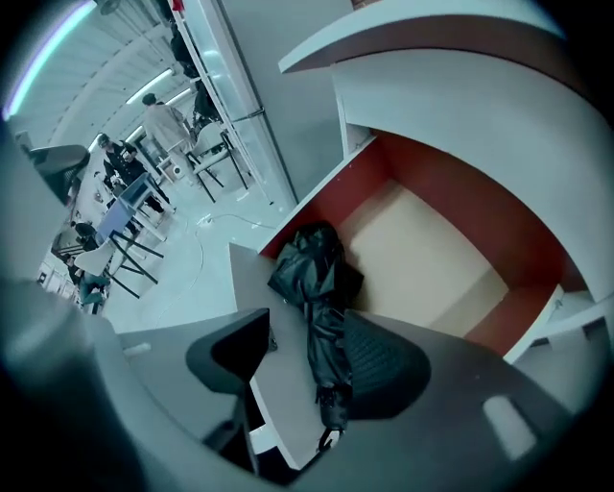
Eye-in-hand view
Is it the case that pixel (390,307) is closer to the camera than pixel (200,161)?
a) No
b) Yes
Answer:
b
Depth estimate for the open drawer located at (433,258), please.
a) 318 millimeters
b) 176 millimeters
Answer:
b
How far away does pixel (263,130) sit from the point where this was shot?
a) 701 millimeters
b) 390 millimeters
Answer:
b
